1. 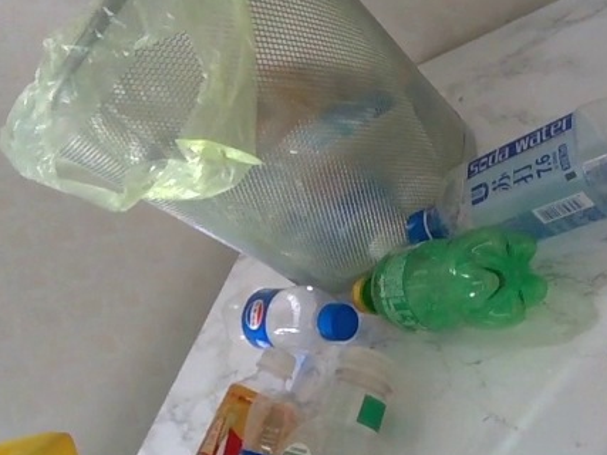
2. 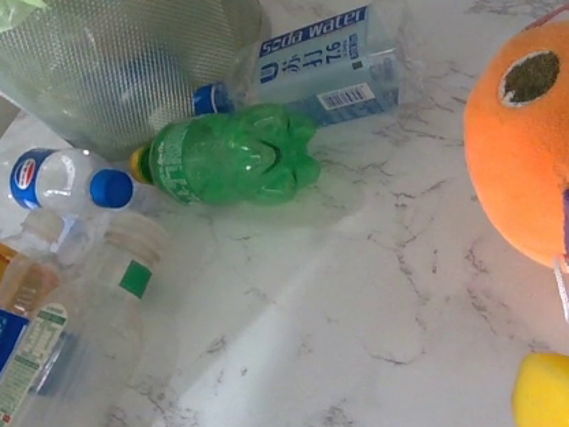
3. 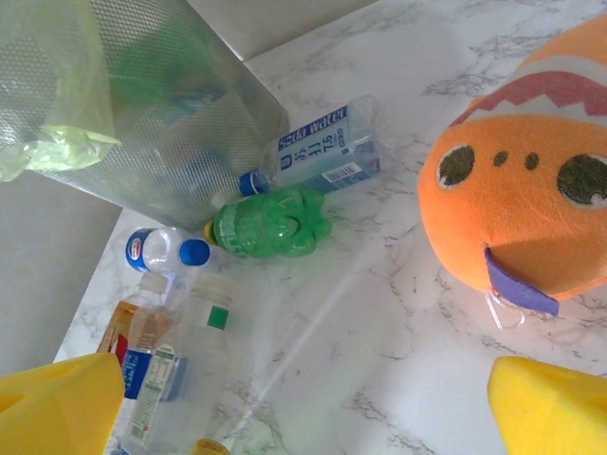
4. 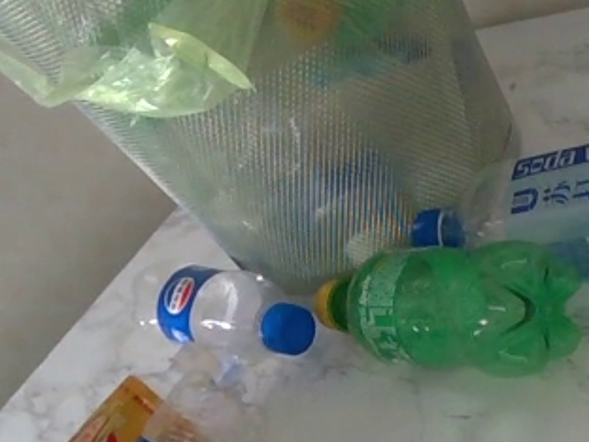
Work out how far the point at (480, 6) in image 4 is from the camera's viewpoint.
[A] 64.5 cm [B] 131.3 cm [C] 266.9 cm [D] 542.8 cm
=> A
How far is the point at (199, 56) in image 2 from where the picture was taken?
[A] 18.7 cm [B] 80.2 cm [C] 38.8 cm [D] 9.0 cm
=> C
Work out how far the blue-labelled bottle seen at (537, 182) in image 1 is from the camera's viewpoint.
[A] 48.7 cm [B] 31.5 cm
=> B
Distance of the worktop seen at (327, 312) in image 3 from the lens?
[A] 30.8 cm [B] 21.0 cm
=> A
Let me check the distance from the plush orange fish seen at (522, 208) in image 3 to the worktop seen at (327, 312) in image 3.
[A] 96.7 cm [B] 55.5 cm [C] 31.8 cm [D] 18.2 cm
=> D
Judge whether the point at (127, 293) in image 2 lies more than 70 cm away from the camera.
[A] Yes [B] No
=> B
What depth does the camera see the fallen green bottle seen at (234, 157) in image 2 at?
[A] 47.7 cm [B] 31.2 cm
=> B
